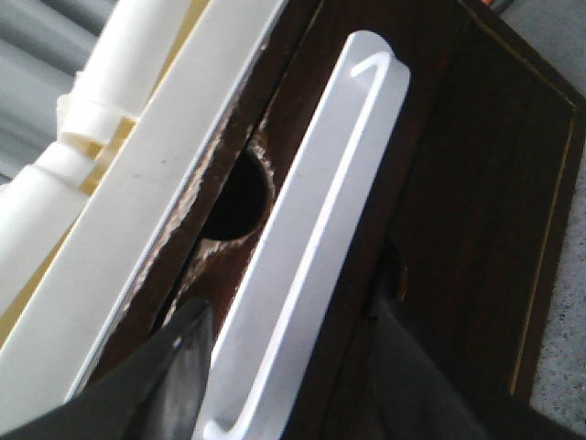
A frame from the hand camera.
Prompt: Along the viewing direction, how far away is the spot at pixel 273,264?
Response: 15.9 centimeters

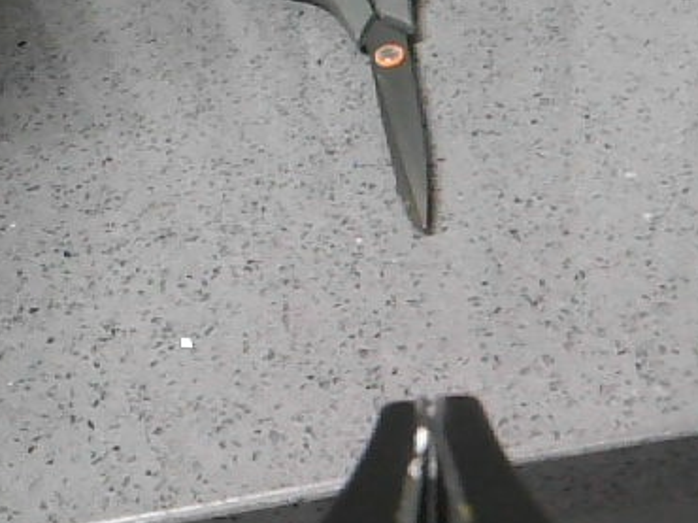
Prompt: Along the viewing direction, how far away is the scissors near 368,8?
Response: 35.1 centimeters

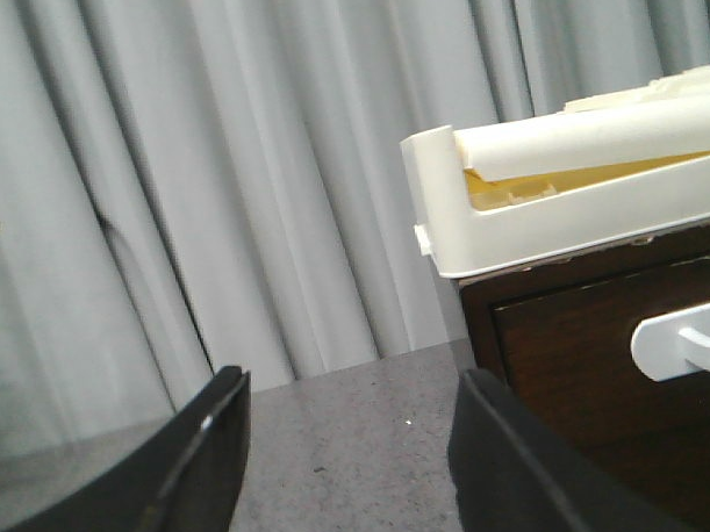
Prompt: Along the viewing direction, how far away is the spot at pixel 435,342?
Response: 82.5 centimeters

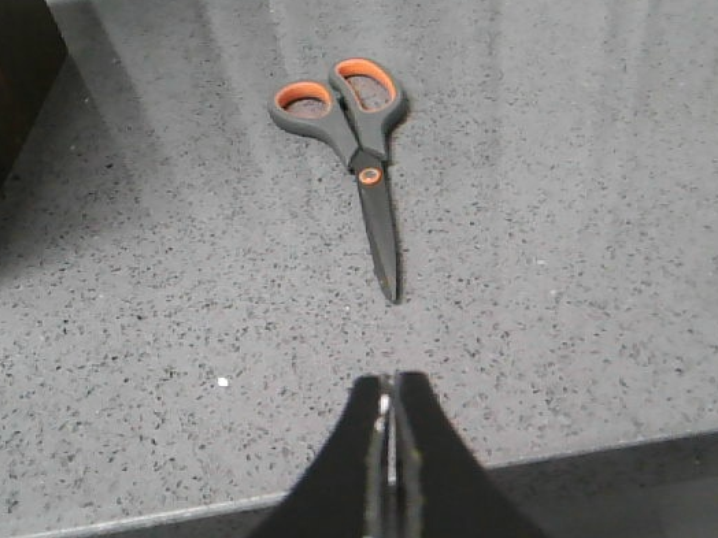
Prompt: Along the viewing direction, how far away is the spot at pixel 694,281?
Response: 27.7 centimeters

